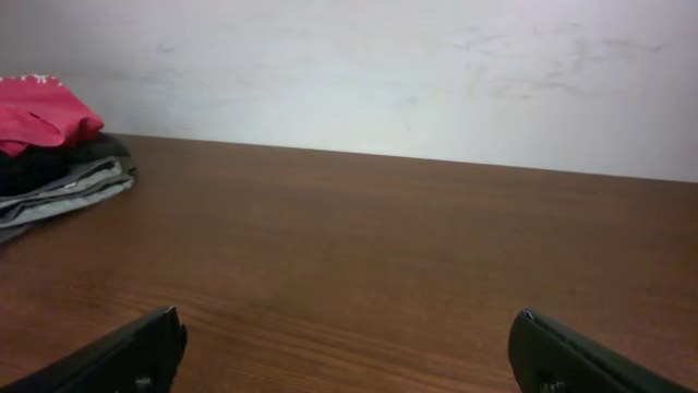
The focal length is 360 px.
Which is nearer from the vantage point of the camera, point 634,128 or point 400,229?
point 400,229

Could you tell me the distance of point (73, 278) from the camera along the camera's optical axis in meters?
0.361

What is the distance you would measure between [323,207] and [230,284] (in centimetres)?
16.6

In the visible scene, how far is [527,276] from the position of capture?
35.3cm

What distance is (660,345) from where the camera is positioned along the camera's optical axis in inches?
11.09

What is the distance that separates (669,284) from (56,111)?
0.755 m

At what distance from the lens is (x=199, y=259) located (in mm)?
386

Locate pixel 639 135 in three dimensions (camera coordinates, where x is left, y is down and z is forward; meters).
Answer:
(-0.433, -0.087, 0.516)

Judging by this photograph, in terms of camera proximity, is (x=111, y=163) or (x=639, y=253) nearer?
(x=639, y=253)

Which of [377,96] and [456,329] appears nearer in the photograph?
[456,329]

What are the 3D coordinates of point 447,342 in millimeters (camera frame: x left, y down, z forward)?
(-83, 120, 288)

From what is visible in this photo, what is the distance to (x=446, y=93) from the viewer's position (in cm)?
55.9

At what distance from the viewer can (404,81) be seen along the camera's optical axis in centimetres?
56.7

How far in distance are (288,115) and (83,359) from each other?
2.006ft

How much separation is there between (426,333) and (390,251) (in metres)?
0.112

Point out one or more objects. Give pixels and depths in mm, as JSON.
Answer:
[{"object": "white wall", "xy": [382, 66], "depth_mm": 565}]

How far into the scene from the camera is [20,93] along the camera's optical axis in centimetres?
49.5

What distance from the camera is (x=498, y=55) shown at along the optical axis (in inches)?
20.30
